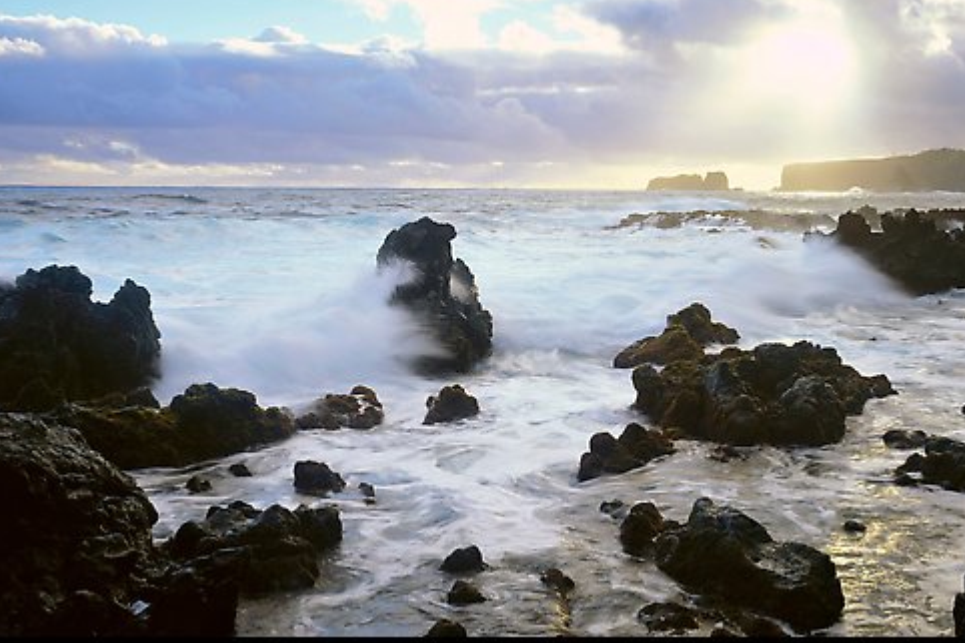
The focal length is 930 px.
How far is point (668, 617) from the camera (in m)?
4.99
